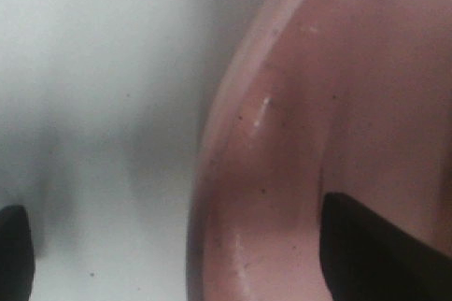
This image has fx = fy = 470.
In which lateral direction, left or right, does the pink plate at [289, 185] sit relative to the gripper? Hmm, right.
